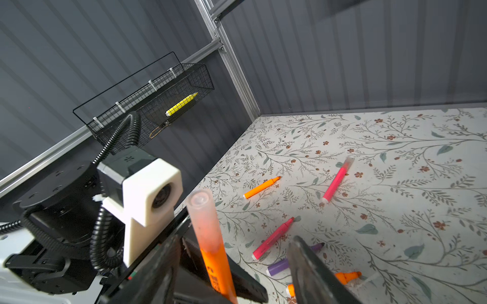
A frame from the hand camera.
- Compared with the pen cap near (x=200, y=205), does the purple pen near (x=279, y=266) need the focus ring turned more toward minimum focus?
- No
- Would packing the purple pen near (x=279, y=266) away shrink the tally of items left of the gripper in the camera's view?
- No
- In a mirrored copy of this image, which would be further left, the purple pen near (x=279, y=266) or the pen cap near (x=200, y=205)?
- The purple pen
